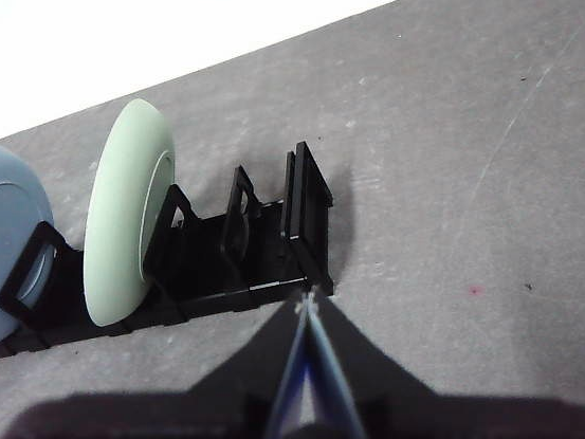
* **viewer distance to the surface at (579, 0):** 0.54 m.
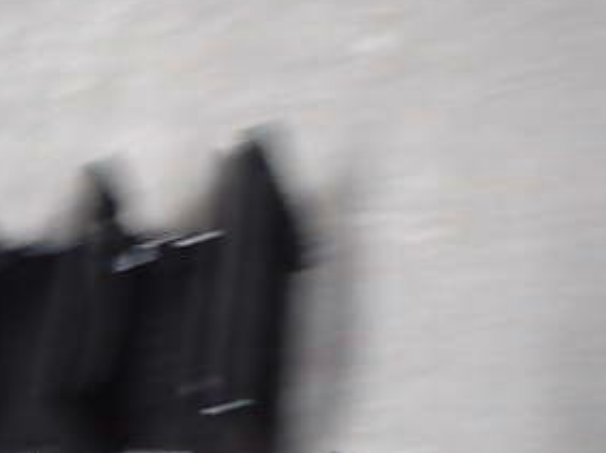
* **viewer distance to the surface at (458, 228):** 0.41 m.
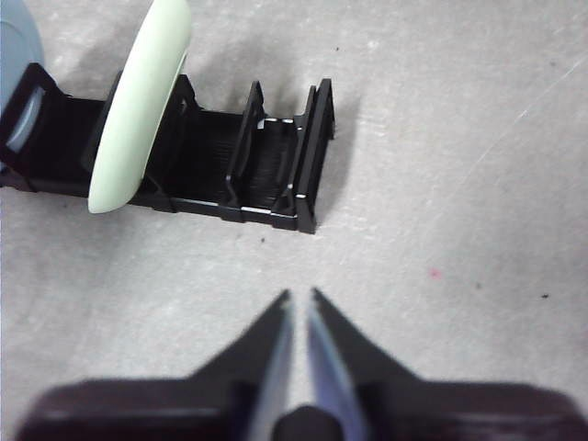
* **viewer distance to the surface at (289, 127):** 0.42 m.
